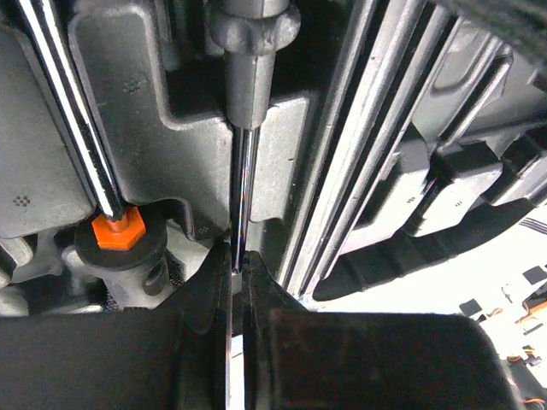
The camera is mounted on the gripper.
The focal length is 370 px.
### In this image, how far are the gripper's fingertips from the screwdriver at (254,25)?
10.0 centimeters

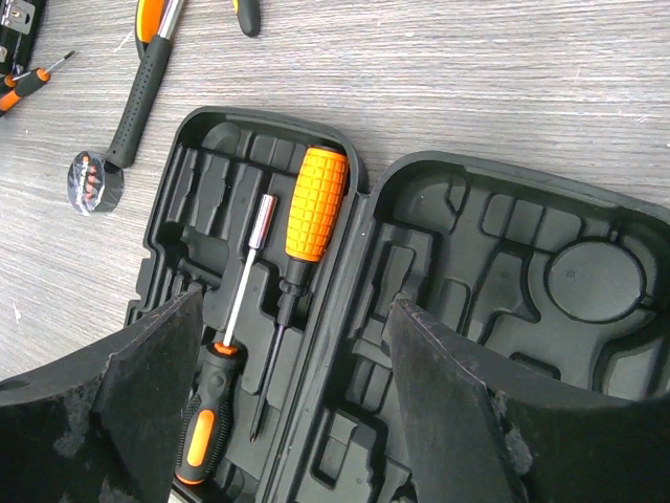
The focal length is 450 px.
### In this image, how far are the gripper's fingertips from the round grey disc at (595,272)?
13.7 centimeters

